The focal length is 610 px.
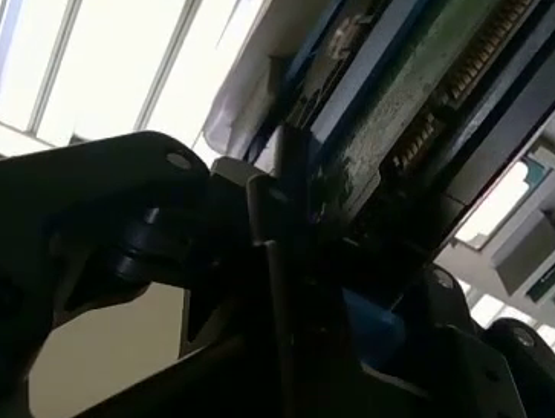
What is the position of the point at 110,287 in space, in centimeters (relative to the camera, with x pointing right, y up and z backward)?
(-2.8, -1.3, -10.3)

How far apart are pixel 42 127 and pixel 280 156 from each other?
0.16m

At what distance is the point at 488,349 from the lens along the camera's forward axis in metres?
0.10

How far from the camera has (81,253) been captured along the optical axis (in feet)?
0.32

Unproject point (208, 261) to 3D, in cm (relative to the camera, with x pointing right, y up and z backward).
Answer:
(-1.2, -1.0, -11.2)

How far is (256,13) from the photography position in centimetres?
23.5

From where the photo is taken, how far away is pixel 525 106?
0.10m

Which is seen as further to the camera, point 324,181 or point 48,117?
point 48,117

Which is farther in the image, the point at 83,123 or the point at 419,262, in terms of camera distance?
the point at 83,123

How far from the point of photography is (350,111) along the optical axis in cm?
13.9

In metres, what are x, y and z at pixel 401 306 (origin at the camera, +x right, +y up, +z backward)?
(0.026, -0.020, -0.125)

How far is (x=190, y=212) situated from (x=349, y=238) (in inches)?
1.22

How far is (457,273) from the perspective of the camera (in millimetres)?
283

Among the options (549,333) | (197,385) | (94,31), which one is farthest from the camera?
(549,333)

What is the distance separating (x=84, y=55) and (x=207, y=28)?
0.173 feet

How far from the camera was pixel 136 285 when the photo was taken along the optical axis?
0.10 m

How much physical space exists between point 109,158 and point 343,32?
93 mm

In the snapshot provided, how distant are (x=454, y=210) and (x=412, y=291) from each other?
22 mm

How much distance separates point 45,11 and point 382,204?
186mm

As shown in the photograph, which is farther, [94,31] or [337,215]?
[94,31]

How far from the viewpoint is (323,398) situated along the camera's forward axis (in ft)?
0.25

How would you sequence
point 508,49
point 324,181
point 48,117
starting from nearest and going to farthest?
point 508,49, point 324,181, point 48,117

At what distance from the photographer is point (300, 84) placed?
19.3 centimetres
